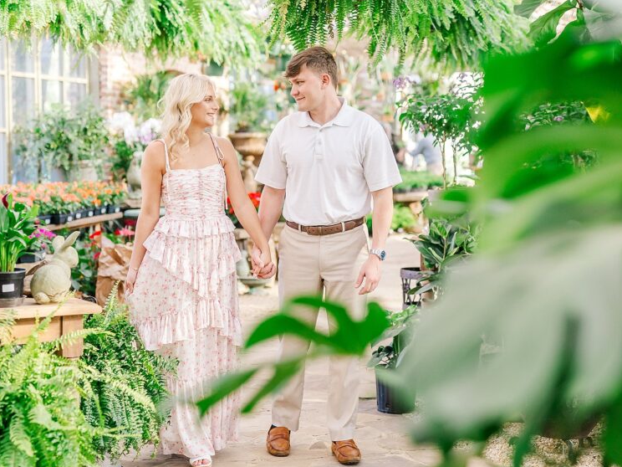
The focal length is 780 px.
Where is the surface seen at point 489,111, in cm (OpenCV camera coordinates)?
(10, -7, 42)

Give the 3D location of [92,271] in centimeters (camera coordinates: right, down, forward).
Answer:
(-168, 29, 598)

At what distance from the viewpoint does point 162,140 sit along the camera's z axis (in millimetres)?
3260

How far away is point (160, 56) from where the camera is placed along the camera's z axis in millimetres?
7209

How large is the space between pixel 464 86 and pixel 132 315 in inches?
96.4

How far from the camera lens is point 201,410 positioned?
0.45 m

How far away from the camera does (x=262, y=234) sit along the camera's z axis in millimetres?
3464

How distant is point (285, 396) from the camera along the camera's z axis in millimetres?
3245

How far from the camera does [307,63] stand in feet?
10.6

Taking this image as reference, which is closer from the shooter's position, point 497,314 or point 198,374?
point 497,314

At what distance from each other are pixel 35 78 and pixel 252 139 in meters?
2.61

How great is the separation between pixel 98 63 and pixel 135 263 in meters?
6.94

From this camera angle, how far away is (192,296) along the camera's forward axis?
3.24 metres

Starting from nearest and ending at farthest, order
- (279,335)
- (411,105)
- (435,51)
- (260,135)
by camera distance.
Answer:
(279,335), (435,51), (411,105), (260,135)

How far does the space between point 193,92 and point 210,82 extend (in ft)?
0.34

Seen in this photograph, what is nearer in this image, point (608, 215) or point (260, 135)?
point (608, 215)

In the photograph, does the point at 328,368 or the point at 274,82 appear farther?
the point at 274,82

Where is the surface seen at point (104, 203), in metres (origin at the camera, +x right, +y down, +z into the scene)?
(-1.87, -0.27, 7.07)

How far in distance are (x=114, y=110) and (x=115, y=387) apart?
761cm

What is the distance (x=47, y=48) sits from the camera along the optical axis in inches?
352

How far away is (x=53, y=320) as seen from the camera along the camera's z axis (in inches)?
105

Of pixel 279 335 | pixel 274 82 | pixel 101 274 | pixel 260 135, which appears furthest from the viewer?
pixel 274 82

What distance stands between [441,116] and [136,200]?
389 centimetres
